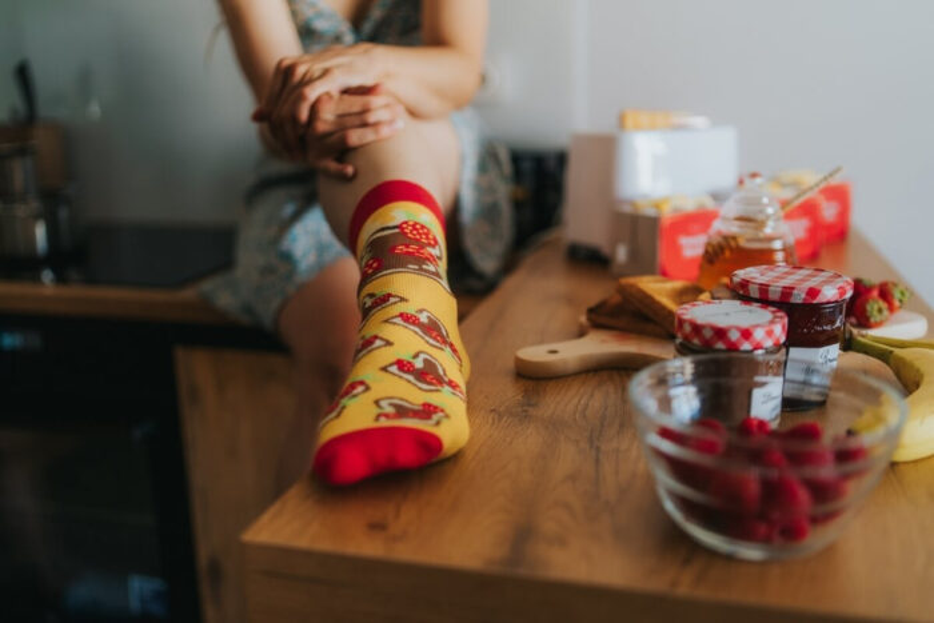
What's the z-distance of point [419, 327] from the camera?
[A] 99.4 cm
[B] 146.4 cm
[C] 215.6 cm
A
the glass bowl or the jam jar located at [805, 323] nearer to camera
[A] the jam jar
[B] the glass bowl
B
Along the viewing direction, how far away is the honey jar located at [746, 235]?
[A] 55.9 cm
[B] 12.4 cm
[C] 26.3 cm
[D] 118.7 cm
D
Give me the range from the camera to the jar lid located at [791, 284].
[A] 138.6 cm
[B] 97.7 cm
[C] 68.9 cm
B
